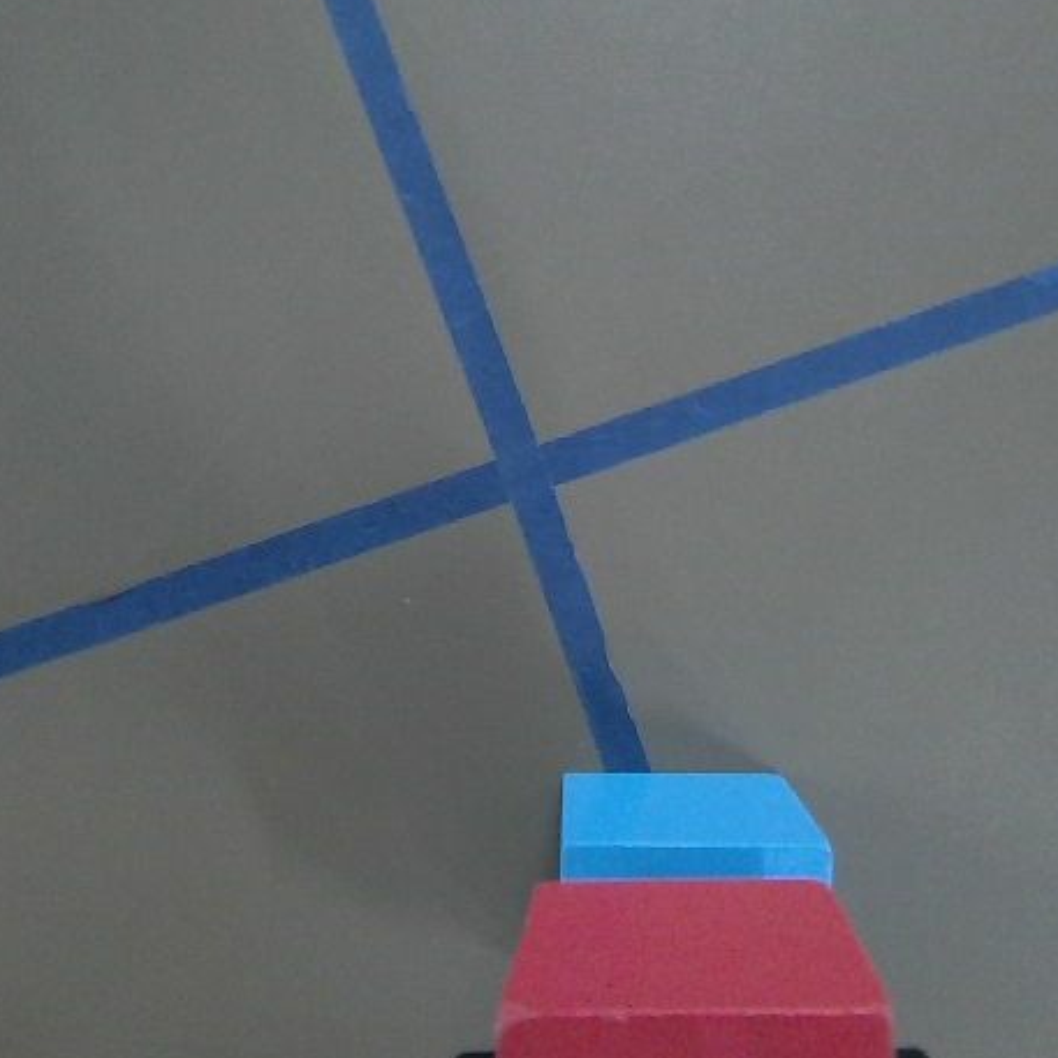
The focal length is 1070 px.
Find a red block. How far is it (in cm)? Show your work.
Location: (637, 975)
Edges: (510, 976), (878, 976)
Size in pixels = 878 - 510 = 368 px
Physical size ≈ 4.8 cm
Depth = focal length * physical size / size in pixels = 1070 * 4.8 / 368 = 14.0 cm
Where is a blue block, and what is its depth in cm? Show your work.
Location: (630, 825)
Edges: (564, 824), (821, 829)
Size in pixels = sqrt((821 - 564)^2 + (829 - 824)^2) = 257 px
Physical size ≈ 4.9 cm
Depth = focal length * physical size / size in pixels = 1070 * 4.9 / 257 = 20.4 cm
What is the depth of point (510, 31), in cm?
23.6
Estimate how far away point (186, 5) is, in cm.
23.3
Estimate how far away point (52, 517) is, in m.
0.24
